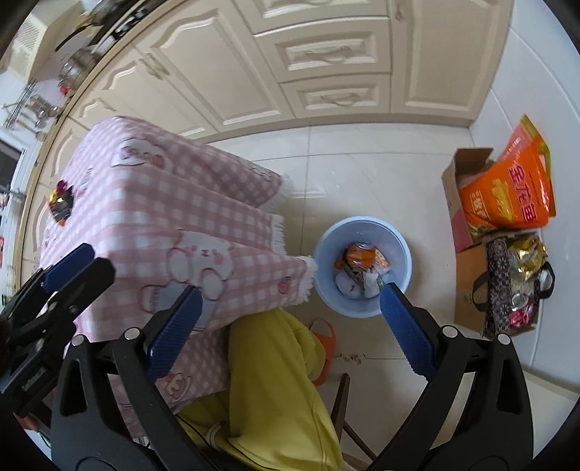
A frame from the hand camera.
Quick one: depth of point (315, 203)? about 86.6 cm
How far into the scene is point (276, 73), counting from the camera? about 65.4 cm
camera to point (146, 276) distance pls about 16.3 cm
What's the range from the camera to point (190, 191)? about 24.2 cm
